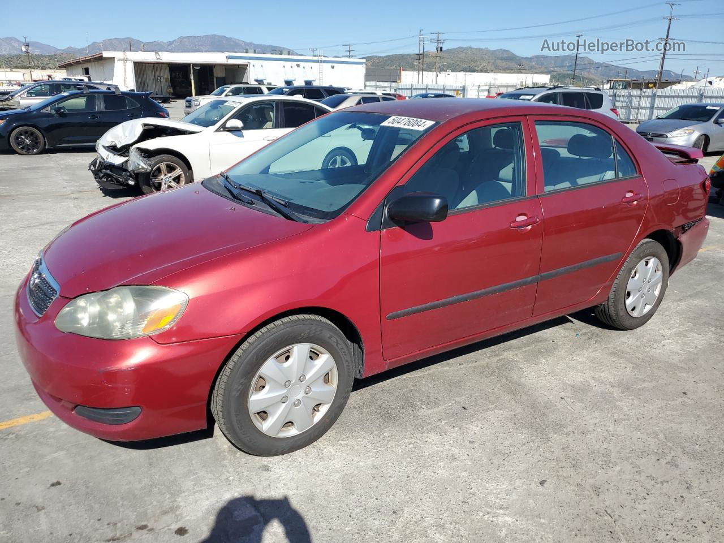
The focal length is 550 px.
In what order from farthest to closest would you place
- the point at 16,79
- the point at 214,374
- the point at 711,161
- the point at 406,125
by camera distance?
the point at 16,79 > the point at 711,161 > the point at 406,125 > the point at 214,374

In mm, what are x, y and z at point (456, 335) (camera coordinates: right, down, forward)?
(557, 377, 3260)

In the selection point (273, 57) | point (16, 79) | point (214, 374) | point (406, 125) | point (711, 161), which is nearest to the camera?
point (214, 374)

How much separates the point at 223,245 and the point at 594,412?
7.59 feet

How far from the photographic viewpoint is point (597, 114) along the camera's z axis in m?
3.96

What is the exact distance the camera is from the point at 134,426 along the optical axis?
2400 millimetres

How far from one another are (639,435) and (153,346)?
2562mm

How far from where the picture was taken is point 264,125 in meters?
9.35

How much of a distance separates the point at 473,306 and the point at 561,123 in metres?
1.45

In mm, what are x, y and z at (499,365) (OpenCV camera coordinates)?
(937, 637, 3748)

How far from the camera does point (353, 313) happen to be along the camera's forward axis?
277 centimetres

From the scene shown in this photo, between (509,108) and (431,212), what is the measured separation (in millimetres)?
1191

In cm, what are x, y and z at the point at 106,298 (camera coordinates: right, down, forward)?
(-112, 12, 240)

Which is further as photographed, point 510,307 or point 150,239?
point 510,307

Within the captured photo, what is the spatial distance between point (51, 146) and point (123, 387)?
13766mm

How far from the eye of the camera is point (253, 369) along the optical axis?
2504 millimetres

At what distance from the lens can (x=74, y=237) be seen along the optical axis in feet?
9.89

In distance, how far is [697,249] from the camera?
15.1 feet

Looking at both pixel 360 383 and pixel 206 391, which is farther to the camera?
pixel 360 383

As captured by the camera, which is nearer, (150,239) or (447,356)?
(150,239)

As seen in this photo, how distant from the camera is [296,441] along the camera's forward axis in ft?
9.10

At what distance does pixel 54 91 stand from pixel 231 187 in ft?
69.9

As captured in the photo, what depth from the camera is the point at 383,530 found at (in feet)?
7.62
